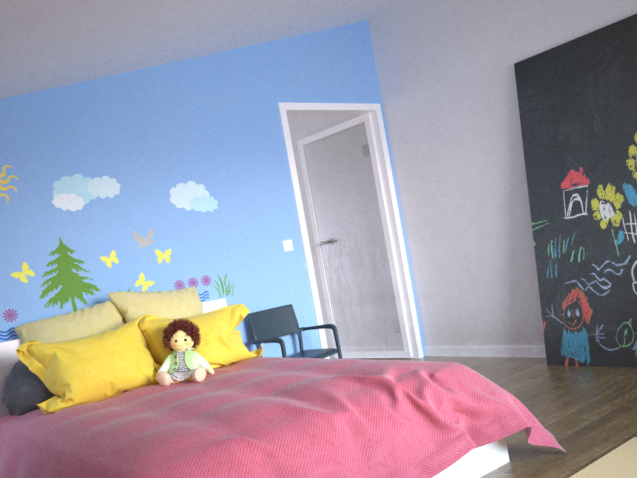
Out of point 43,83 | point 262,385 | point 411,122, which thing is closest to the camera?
point 262,385

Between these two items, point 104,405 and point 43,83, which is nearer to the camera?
point 104,405

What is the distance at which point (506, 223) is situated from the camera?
15.4ft

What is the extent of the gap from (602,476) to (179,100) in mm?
3316

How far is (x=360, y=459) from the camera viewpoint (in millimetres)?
2129

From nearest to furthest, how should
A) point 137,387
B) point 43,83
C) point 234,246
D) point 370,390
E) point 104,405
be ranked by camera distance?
point 370,390 → point 104,405 → point 137,387 → point 43,83 → point 234,246

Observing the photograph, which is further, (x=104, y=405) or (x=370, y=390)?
(x=104, y=405)

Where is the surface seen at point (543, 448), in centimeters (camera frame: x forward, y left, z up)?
(273, -95, -88)

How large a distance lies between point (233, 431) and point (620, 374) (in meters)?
2.59

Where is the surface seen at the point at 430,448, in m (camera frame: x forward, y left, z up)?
(2.26, -0.39, -0.73)

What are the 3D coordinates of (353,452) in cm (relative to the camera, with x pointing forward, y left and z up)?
(213, -11, -70)

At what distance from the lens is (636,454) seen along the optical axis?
246 centimetres

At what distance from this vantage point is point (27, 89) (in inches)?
145

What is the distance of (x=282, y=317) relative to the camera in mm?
4546

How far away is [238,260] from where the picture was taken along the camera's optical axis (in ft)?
14.6

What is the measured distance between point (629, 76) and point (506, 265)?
1.48m

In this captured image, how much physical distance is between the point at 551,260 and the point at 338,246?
6.99 ft

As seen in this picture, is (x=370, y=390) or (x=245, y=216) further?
(x=245, y=216)

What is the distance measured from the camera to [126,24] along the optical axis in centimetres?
322

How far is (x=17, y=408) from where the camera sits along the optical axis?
3.15 metres

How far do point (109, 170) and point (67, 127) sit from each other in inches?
13.3

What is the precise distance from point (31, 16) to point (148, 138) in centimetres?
155

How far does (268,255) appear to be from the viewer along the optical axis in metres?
4.62
